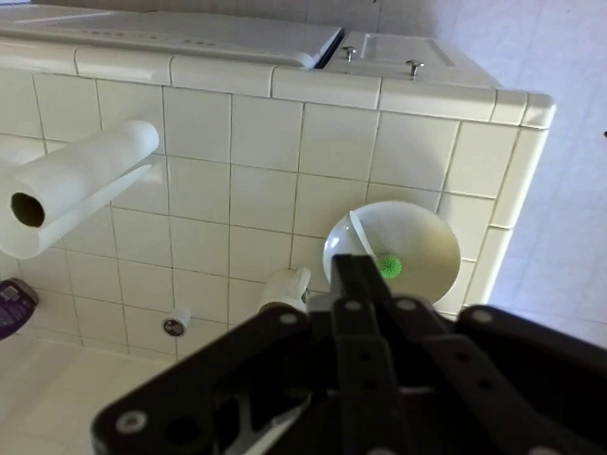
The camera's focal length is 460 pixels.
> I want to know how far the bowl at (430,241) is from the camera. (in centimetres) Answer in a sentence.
The depth of the bowl at (430,241) is 74.5 centimetres.
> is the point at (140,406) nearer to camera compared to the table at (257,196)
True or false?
True
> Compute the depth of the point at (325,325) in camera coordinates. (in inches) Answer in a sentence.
The point at (325,325) appears at a camera distance of 5.0 inches.
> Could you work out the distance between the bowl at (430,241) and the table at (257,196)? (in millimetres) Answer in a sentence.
The straight-line distance between the bowl at (430,241) and the table at (257,196) is 287 millimetres.
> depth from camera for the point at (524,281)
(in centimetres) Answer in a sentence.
In this image, the depth of the point at (524,281) is roughly 190.3 centimetres.
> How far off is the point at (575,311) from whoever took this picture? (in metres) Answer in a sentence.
Relative to the camera, the point at (575,311) sits at a depth of 1.935 metres.
